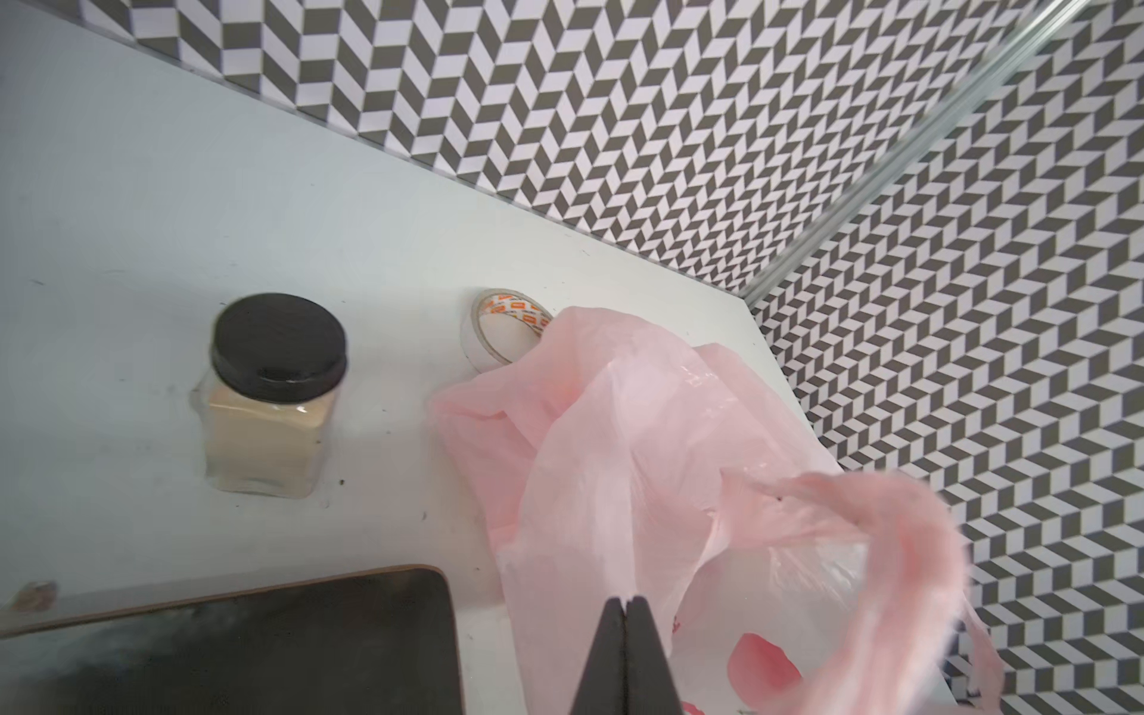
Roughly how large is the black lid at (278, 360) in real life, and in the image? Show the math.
Physical span ≈ 4.3 cm
Endpoints: (278, 294), (278, 403)
Span in the image = 403 − 294 = 109 px
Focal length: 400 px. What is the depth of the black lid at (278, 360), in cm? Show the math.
Depth = focal length × physical span ÷ span in the image = 400 × 4.3 ÷ 109 = 15.8 cm
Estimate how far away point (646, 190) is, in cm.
56.3
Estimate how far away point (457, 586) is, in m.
0.248
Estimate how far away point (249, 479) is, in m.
0.198
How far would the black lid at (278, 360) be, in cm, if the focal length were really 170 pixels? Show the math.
Depth = focal length × physical span ÷ span in the image = 170 × 4.3 ÷ 109 = 6.7 cm
